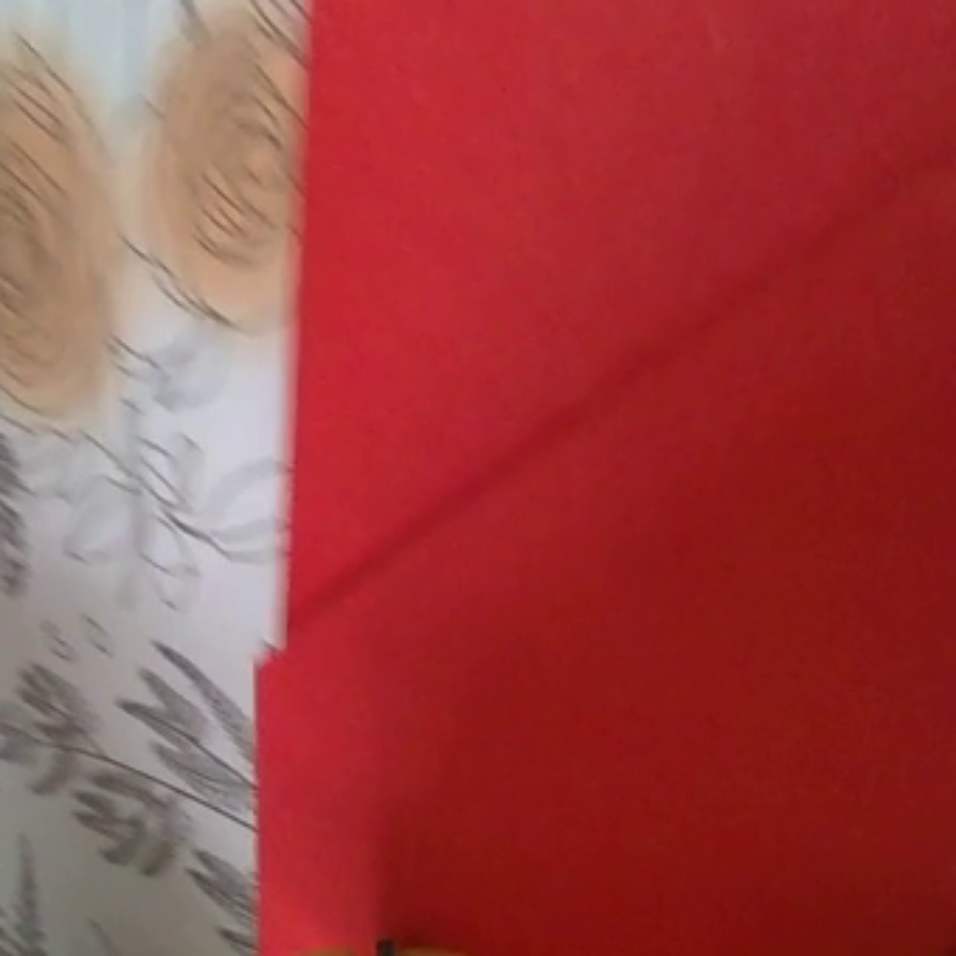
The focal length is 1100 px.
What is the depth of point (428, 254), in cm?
8.2
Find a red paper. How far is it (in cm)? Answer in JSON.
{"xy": [777, 507], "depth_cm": 6.5}
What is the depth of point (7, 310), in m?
0.134
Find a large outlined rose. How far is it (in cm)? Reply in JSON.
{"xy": [32, 248], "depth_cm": 12.6}
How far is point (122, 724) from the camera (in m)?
0.137
